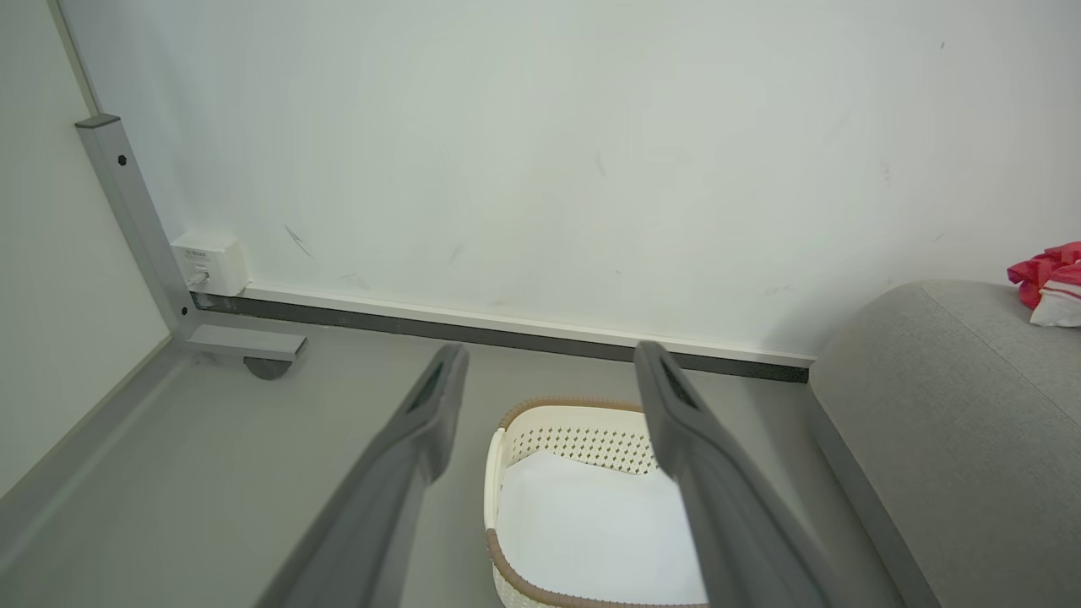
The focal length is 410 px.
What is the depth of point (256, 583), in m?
0.43
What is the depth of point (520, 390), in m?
0.73
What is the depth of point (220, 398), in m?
0.62
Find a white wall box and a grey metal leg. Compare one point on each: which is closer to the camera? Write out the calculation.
White wall box: pixel (209, 263), depth ≈ 65.7 cm
Grey metal leg: pixel (127, 212), depth ≈ 47.6 cm
Comparison: 47.6 < 65.7
Closer: grey metal leg
